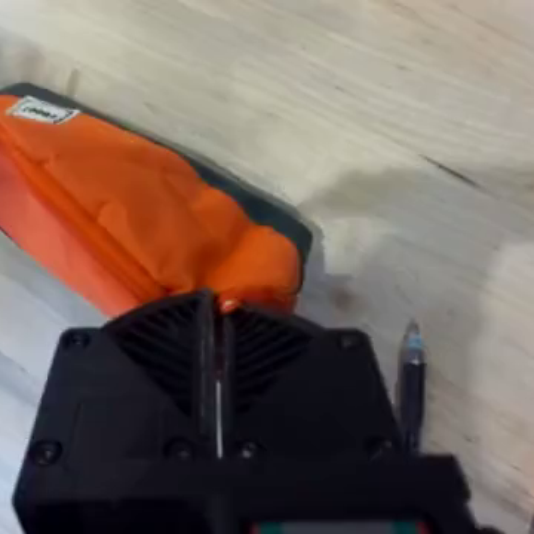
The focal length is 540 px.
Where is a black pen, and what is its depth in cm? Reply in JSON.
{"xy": [411, 393], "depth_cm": 27.8}
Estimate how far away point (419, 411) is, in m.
0.28
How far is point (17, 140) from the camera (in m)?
0.24
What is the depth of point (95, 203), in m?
0.22
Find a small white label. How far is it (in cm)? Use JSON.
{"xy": [34, 110], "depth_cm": 27.2}
